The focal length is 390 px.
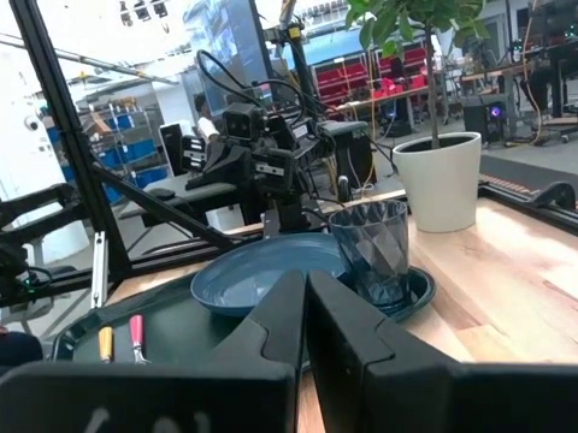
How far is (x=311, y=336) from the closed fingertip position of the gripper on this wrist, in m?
0.019

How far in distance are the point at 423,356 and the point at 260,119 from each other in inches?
22.94

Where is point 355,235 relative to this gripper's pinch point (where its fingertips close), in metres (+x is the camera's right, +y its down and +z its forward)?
(0.066, 0.000, 0.307)

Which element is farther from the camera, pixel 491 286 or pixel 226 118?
pixel 226 118

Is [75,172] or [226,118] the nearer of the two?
[226,118]

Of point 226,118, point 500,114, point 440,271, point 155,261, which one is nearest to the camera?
point 440,271

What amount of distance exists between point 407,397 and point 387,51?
1.997 ft

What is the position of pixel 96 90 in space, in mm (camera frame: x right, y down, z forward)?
(-2292, -1501, 4504)

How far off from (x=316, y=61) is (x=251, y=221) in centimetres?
431.1

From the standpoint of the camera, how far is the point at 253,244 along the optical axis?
2.150 ft

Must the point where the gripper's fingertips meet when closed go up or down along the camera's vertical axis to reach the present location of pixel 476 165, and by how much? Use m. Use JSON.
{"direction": "up", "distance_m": 0.099}

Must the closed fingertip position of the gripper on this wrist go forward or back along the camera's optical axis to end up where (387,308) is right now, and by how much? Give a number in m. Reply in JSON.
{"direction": "forward", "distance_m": 0.323}

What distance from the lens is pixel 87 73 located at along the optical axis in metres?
4.437

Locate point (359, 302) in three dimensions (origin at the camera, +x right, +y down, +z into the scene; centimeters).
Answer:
(1.5, 1.8, 8.2)

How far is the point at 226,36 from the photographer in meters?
1.203

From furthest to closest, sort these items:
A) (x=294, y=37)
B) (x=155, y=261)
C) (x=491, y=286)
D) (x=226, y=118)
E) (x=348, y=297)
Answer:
(x=294, y=37), (x=155, y=261), (x=226, y=118), (x=491, y=286), (x=348, y=297)

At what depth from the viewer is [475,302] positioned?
42.5cm

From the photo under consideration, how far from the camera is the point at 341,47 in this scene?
16.074 feet

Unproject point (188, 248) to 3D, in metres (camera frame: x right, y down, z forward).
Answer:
(-0.219, 0.069, 0.836)

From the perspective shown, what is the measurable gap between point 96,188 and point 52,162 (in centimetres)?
354.3

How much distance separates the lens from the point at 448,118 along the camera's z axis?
17.223 feet

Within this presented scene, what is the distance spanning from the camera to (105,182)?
2.476 feet

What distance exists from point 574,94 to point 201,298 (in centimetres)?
572.7

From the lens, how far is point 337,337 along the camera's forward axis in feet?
0.236

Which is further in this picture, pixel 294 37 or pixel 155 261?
pixel 294 37

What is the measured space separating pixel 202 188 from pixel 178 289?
0.666m

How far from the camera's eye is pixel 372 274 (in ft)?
1.408
